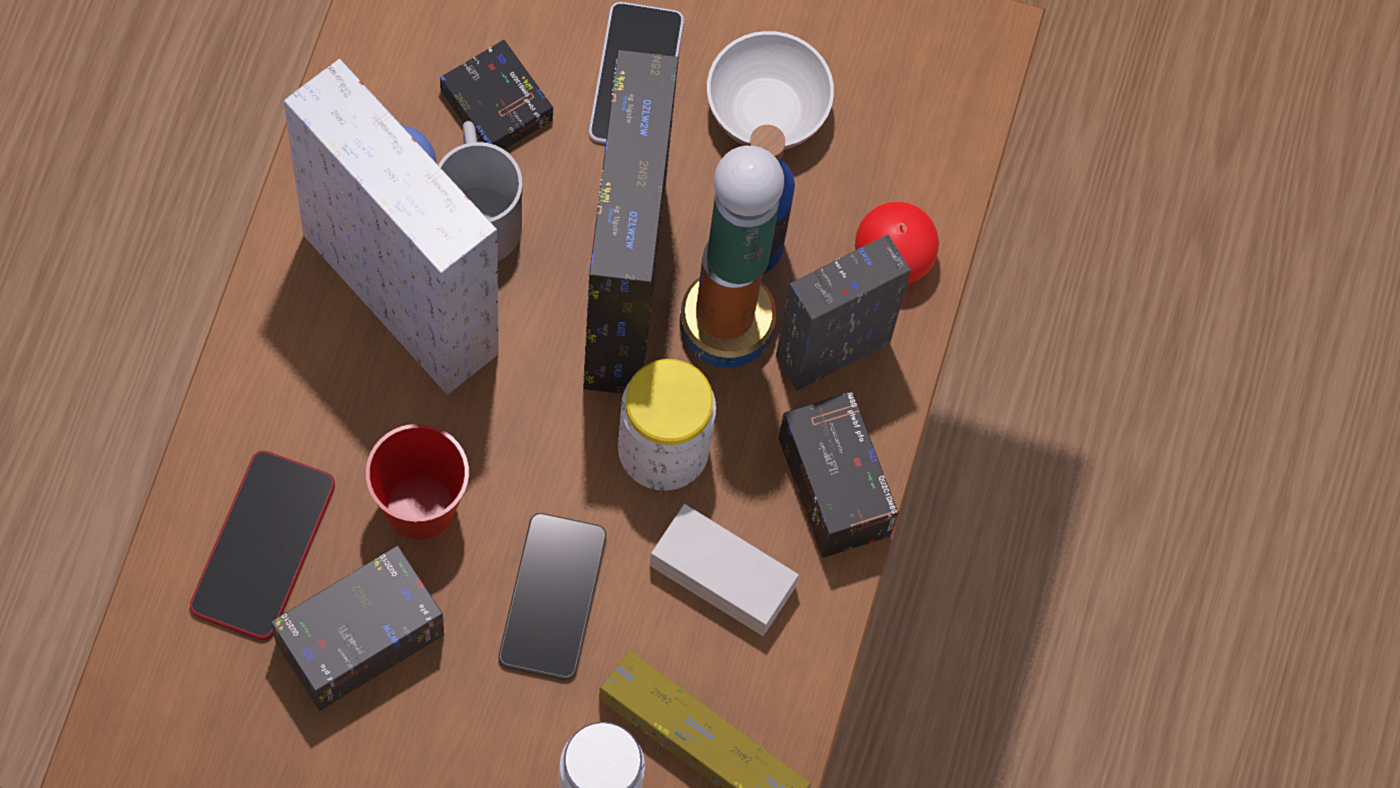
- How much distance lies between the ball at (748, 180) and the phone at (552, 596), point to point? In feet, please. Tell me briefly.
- The estimated distance from the phone at (552, 596) to the ball at (748, 180) is 1.5ft.
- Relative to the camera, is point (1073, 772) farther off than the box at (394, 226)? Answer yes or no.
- Yes
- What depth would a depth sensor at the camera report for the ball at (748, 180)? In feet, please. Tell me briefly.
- The estimated depth of the ball at (748, 180) from the camera is 9.2ft.
